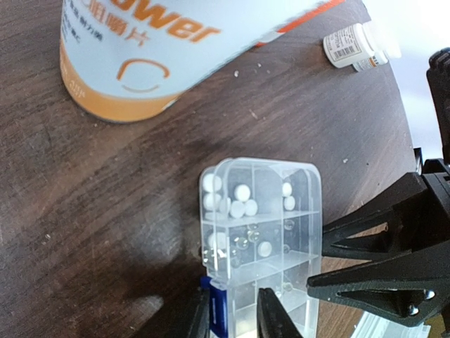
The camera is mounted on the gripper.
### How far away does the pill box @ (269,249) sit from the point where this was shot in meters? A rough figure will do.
0.12 metres.

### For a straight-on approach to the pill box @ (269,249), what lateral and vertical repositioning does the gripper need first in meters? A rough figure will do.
0.02 metres to the right, 0.00 metres up.

